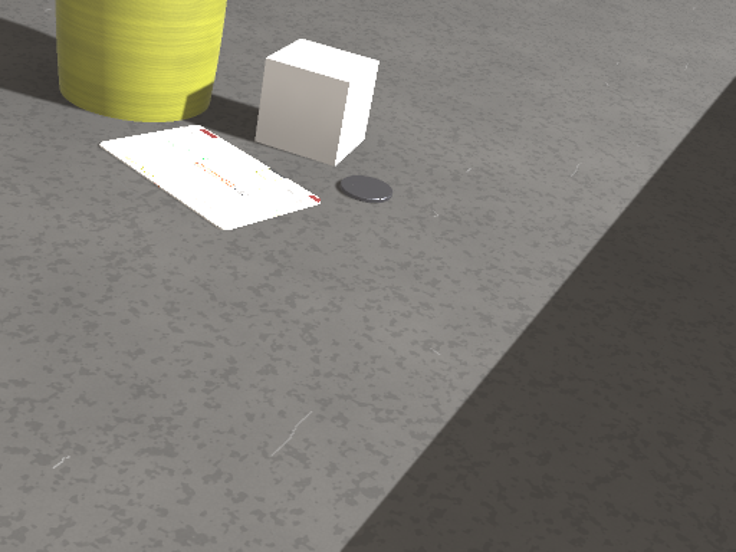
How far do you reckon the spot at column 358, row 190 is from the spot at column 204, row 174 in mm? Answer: 66
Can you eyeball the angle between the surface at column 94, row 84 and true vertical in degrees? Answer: 4
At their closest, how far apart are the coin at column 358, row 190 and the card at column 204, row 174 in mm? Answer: 14
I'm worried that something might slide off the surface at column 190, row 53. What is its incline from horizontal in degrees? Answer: 87
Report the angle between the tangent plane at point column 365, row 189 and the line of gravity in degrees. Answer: 90
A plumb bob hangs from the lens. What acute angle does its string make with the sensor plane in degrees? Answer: 30
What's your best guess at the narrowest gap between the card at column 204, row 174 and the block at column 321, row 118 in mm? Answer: 14
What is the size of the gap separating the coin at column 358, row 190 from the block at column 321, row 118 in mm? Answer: 14
